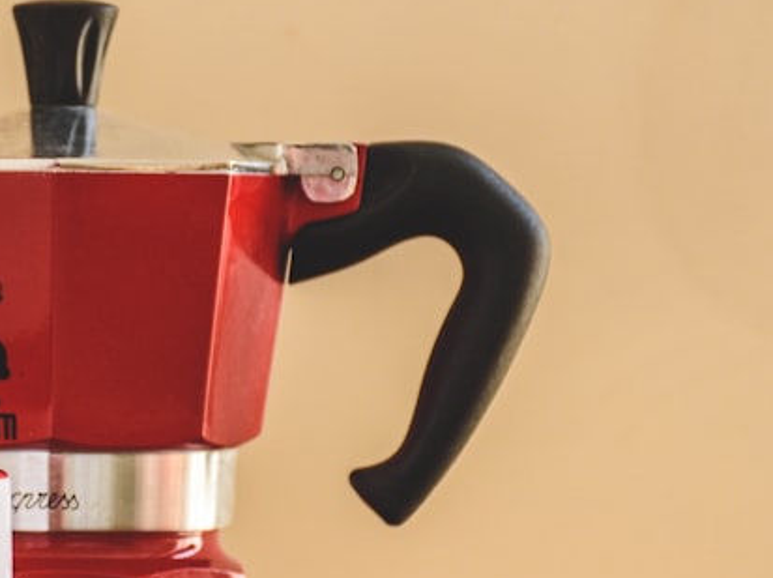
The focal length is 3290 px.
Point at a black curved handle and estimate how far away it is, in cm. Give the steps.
Pixel: (470, 318)
Endpoints: (403, 520), (440, 146)
Span in pixels = √((440 − 403)² + (520 − 146)²) = 376 px
Actual span ≈ 7.3 cm
Distance = focal length × actual span / span in pixels = 3290 × 7.3 / 376 = 63.9 cm
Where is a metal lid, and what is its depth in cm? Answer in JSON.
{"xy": [57, 118], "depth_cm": 65.0}
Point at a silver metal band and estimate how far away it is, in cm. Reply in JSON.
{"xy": [102, 485], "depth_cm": 63.6}
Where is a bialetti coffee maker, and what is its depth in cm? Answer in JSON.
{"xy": [128, 390], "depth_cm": 63.4}
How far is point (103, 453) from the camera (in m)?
0.636
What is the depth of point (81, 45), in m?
0.655
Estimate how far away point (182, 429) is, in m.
0.637
